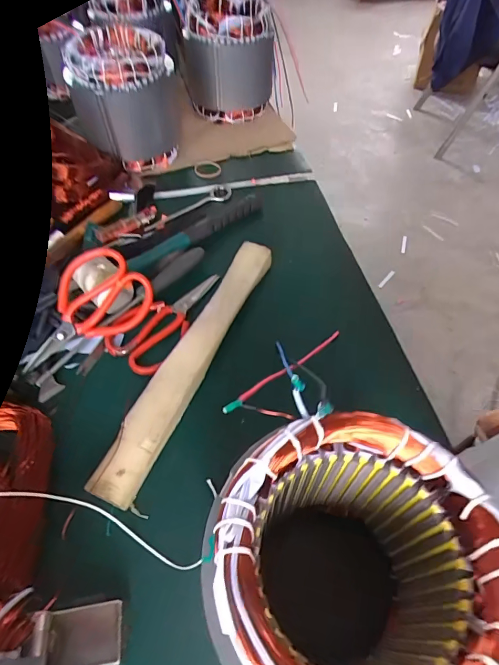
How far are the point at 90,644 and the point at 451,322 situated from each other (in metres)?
1.53

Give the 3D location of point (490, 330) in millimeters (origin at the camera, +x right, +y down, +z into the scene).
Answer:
(916, -7, 1522)

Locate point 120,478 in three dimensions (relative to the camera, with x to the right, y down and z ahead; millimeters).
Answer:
(-112, 127, 347)

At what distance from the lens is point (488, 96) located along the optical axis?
212.0 centimetres

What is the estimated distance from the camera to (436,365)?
125.8 cm

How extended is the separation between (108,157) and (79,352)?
1.011ft

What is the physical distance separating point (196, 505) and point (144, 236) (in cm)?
37.3

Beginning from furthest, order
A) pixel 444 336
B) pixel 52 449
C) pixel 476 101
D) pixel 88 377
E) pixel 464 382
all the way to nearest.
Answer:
pixel 476 101
pixel 444 336
pixel 464 382
pixel 88 377
pixel 52 449

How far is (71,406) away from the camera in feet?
1.36

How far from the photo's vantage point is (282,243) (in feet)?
1.87

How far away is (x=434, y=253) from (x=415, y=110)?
47.01 inches

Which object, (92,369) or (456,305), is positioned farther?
(456,305)

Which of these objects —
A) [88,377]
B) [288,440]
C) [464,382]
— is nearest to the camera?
[288,440]

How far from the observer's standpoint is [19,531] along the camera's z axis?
34.4 centimetres

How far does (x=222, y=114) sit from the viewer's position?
72.6 centimetres

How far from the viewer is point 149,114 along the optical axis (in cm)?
59.5

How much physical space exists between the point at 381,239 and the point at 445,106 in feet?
4.08

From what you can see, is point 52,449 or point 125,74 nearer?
point 52,449

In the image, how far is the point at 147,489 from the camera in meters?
0.36

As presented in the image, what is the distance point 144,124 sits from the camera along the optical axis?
60.2 centimetres

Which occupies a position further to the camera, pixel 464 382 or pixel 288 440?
pixel 464 382

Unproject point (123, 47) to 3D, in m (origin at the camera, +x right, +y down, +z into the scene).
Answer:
(-0.189, -0.430, 0.603)

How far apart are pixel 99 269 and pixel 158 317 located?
8.7 cm
